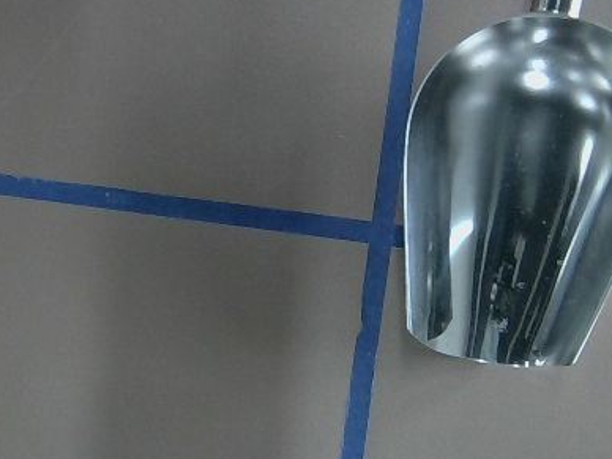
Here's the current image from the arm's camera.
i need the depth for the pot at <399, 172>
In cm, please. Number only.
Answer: not visible
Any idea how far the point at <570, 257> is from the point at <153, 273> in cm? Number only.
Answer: 18
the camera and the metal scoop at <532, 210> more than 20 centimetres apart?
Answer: yes
